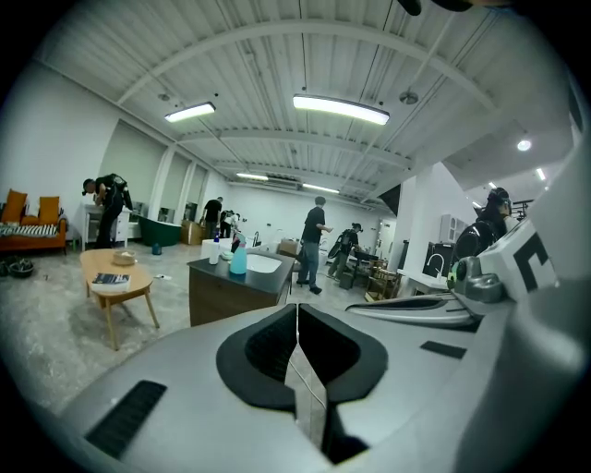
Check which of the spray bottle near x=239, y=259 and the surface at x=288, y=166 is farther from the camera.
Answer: the surface at x=288, y=166
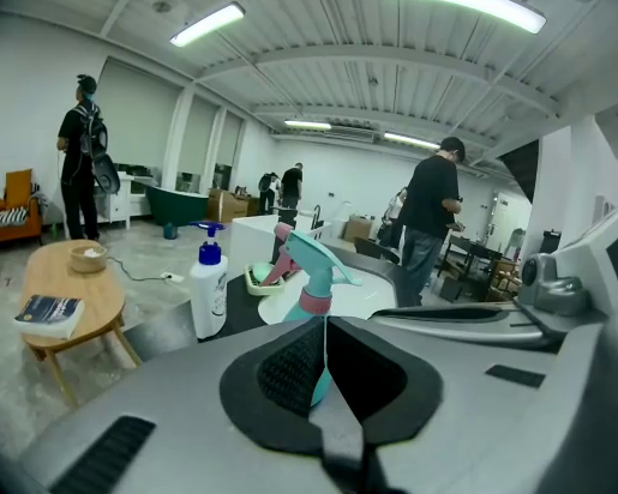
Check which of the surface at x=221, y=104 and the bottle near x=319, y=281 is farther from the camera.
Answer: the surface at x=221, y=104
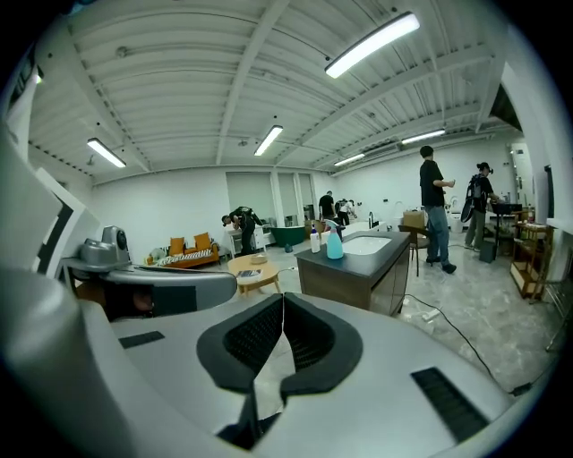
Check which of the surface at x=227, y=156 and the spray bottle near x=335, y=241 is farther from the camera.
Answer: the surface at x=227, y=156
